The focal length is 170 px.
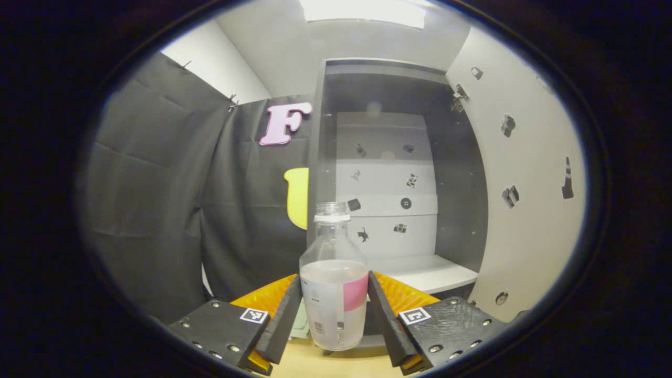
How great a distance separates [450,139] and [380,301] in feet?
1.767

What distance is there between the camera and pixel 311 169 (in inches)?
10.86

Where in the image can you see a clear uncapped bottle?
[334, 277]

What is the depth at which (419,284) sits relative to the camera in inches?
11.43

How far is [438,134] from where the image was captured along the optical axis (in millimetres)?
490

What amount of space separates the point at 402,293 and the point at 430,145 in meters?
0.646

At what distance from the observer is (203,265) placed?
2.306ft

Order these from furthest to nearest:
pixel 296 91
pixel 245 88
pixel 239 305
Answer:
pixel 296 91 → pixel 245 88 → pixel 239 305

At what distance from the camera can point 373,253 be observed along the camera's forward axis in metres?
0.543

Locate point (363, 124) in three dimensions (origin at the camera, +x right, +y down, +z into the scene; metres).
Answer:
(0.115, -0.310, 0.630)

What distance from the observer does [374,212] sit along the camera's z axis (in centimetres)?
56.4

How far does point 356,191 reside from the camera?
585 mm

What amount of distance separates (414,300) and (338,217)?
0.094 m

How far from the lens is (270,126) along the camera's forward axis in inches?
35.38

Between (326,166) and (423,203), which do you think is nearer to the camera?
(326,166)

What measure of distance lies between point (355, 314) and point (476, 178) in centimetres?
41.3

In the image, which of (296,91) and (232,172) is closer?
(232,172)

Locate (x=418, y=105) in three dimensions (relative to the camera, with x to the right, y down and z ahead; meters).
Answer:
(0.311, -0.368, 0.497)

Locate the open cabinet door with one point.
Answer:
[531,199]

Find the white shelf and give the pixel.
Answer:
[425,273]
